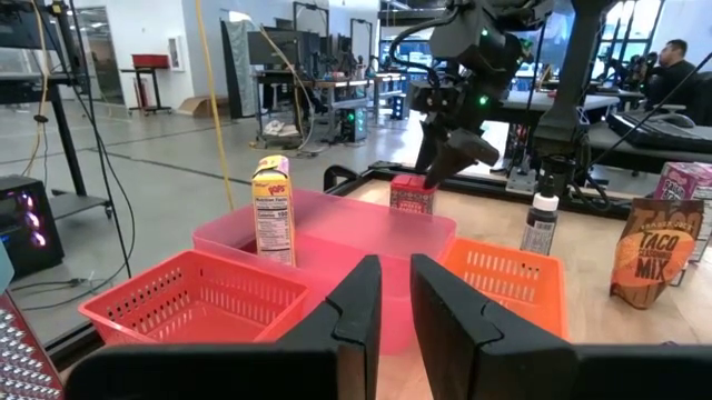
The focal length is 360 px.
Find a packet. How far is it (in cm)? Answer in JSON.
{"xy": [656, 243], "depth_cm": 36.1}
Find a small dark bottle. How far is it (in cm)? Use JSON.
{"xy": [542, 216], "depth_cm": 43.9}
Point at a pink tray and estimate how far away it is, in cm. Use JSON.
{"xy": [349, 229], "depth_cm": 52.1}
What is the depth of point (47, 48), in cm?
205.0
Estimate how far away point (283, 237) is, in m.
0.418
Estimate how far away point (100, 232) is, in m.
2.327
